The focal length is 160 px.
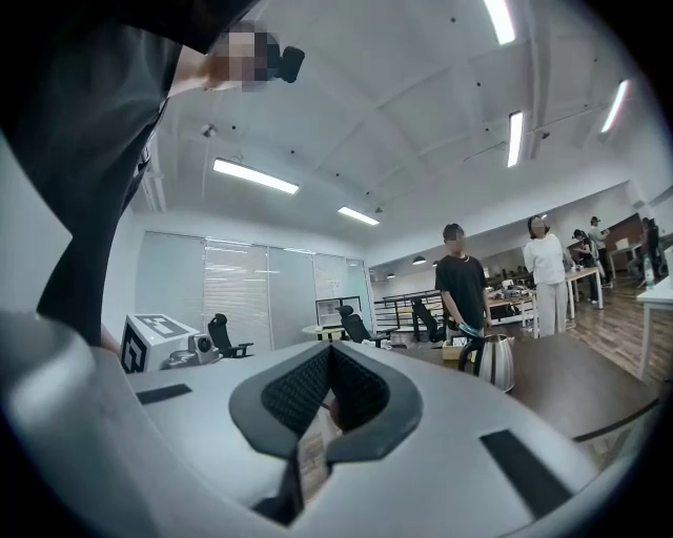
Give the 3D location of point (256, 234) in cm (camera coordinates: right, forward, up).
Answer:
(-157.6, 299.7, 60.9)

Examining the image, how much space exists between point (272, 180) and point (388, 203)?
12.481 ft

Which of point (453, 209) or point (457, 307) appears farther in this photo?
point (453, 209)

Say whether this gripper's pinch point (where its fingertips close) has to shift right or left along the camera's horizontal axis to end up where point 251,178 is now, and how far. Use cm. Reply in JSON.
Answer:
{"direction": "left", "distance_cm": 111.4}

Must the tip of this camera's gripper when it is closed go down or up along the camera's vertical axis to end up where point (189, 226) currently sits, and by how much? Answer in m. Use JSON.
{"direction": "up", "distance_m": 0.718}

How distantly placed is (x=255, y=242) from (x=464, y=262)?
3274 millimetres

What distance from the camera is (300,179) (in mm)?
3006

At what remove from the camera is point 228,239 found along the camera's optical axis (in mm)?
2602

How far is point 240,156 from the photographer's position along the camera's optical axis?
213.7 cm

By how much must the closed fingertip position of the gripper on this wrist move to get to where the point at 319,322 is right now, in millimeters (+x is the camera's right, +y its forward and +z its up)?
(-246, 2504, -924)

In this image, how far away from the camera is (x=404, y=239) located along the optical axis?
14.674 ft

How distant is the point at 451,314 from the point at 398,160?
3261 mm

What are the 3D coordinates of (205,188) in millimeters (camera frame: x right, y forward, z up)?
(-2462, 2380, 1467)

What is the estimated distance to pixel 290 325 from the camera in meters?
3.035

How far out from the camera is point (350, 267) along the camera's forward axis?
472.6 cm

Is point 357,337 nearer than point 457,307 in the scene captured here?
No

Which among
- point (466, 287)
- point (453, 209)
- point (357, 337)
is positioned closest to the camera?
point (466, 287)

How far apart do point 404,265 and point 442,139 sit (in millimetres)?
4634

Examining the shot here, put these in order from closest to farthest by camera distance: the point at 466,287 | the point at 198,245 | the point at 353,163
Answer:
1. the point at 466,287
2. the point at 198,245
3. the point at 353,163

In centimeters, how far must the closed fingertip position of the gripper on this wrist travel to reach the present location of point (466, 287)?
146.1

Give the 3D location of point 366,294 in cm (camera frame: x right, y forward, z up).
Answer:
(104.1, 497.3, -95.8)

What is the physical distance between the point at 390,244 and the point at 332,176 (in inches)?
106.59

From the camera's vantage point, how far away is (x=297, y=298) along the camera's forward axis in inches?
129.22

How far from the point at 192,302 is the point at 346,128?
377.6cm

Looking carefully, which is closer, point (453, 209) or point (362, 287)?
point (453, 209)

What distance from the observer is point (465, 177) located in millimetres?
3158

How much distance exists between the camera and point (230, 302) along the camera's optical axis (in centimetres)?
240.0
